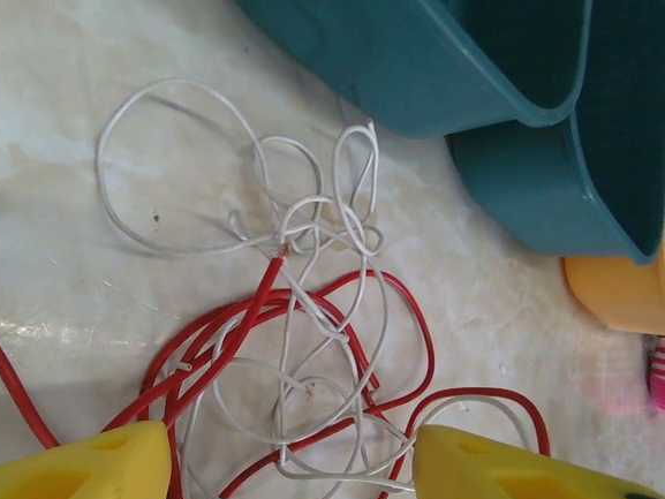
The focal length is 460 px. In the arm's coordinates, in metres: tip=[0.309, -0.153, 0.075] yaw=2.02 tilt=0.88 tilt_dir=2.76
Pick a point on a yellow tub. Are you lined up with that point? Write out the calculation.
Yellow tub: at (622, 293)
Going straight down, the gripper lands at: (182, 411)
Error right in the image ~ 0.320 m
Error up in the image ~ 0.047 m
Image right, in the arm's axes = (cos(yaw), sin(yaw)) = (cos(2.02), sin(2.02)) = (-0.434, 0.901)
Image up, in the arm's axes = (-sin(yaw), cos(yaw)) = (-0.901, -0.434)
Move = error right * image right + error up * image up = 0.320 * (-0.434, 0.901) + 0.047 * (-0.901, -0.434) = (-0.181, 0.268) m
New position = tip + move = (0.309, -0.153) + (-0.181, 0.268) = (0.128, 0.115) m
Distance to move = sqrt((-0.181)**2 + 0.268**2) = 0.323 m
Lined up (within 0.02 m)? 0.323 >= 0.02, so no
